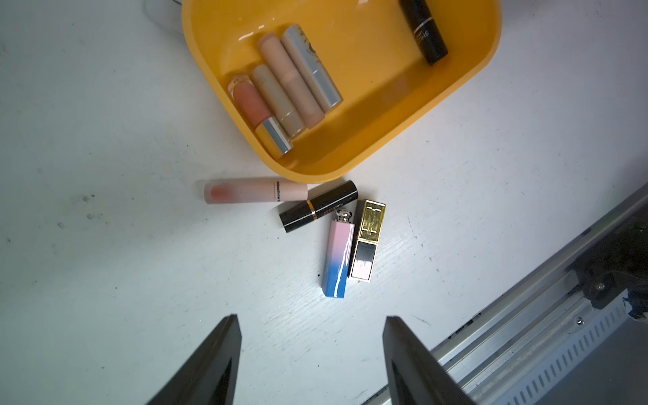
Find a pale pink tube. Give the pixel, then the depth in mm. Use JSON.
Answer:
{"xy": [255, 190], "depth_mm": 207}

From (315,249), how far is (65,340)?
0.225 meters

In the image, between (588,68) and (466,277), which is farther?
(588,68)

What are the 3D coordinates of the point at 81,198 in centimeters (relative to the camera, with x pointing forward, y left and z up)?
(19.3, 20.3, 0.1)

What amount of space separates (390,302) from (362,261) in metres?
0.069

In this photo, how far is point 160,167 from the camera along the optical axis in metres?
0.205

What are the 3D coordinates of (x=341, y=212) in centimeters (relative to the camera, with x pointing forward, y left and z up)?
(22.4, -2.1, -1.1)

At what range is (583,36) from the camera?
303 mm

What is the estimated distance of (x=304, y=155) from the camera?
227mm

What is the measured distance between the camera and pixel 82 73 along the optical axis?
0.630 ft

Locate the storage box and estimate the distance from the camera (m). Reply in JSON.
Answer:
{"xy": [466, 73], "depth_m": 0.190}

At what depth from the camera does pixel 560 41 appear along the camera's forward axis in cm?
29.5

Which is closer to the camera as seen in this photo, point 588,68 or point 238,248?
point 238,248

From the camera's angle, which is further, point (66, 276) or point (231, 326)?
point (66, 276)

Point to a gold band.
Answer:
(312, 209)

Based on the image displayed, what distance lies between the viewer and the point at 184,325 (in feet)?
0.691

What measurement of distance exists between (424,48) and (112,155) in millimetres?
319

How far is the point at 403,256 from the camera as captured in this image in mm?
254

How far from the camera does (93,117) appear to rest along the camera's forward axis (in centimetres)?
19.4

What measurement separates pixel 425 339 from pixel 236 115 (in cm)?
29.1
